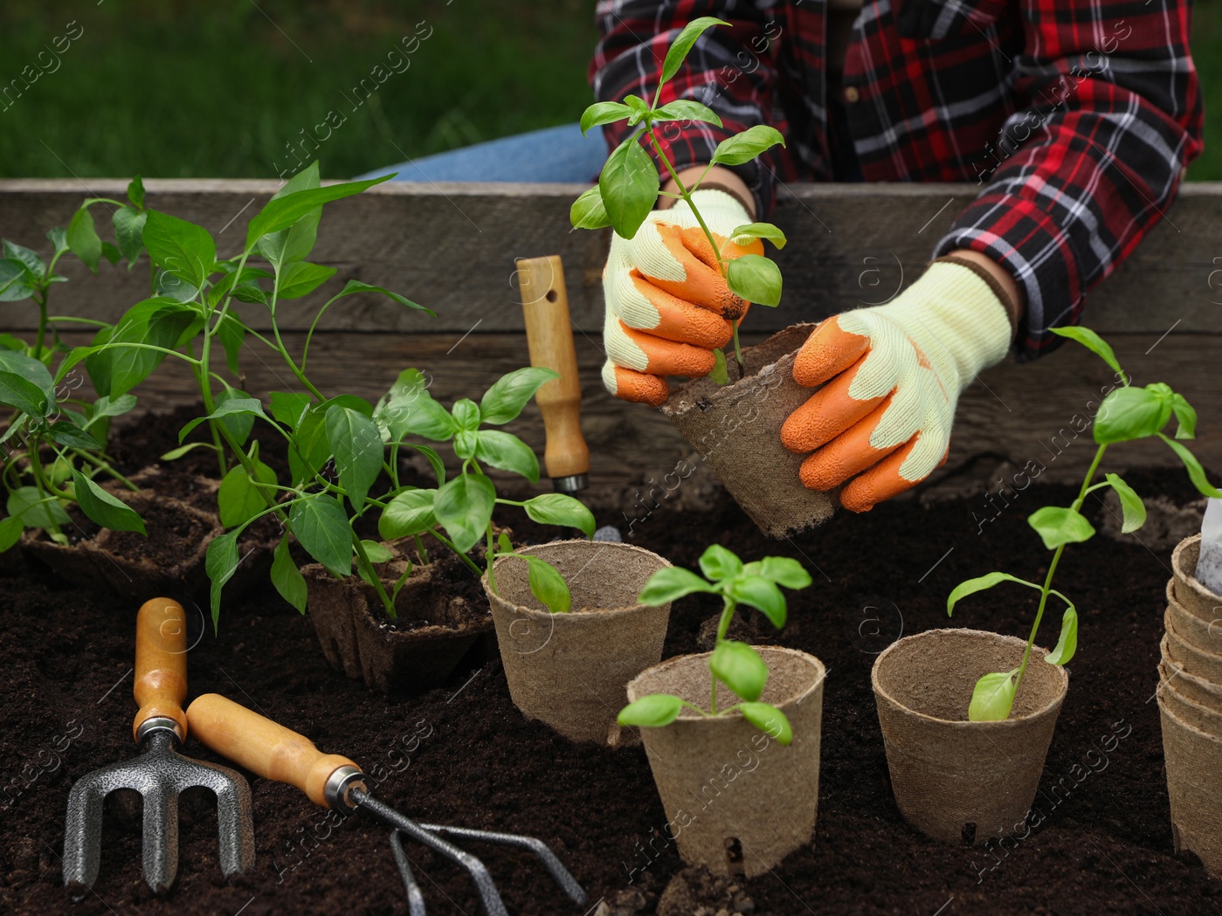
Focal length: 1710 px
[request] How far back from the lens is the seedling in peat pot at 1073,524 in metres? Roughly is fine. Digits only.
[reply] 0.70
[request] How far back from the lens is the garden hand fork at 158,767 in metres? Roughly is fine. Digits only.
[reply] 0.81
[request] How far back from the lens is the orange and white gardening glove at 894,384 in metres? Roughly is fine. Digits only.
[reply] 0.87
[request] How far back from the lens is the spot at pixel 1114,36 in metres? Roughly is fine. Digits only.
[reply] 1.05
